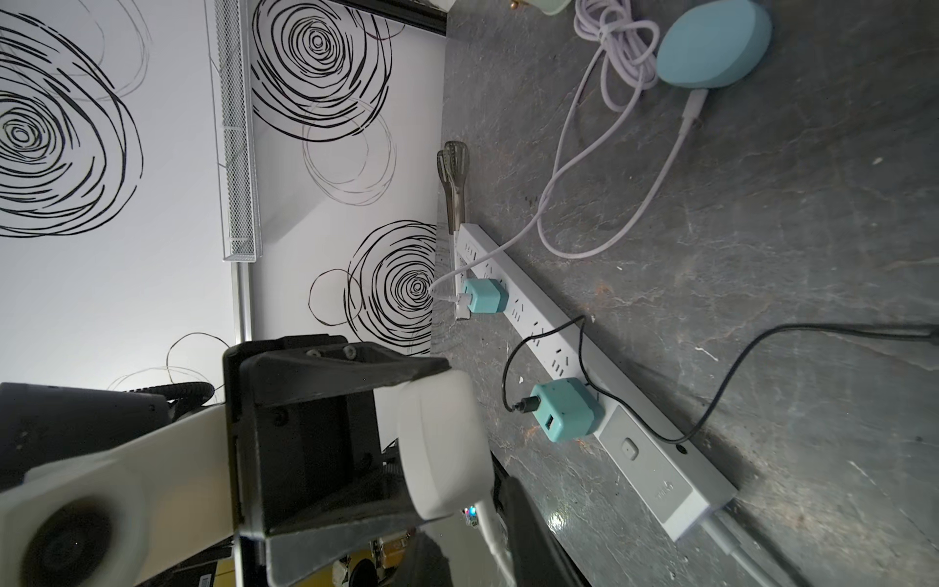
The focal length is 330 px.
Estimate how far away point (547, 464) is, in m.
0.396
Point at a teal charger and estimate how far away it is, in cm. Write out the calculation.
Pixel: (569, 412)
Edge pixels: (535, 417), (597, 400)
Apparent span = sqrt((597 - 535)^2 + (417 - 400)^2) = 64 px
Physical span ≈ 5.8 cm
Distance = focal length * physical span / apparent span = 330 * 5.8 / 64 = 29.9 cm
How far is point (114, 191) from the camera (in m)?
0.564
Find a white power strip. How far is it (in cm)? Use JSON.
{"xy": [680, 485], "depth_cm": 22.6}
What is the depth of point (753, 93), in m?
0.227
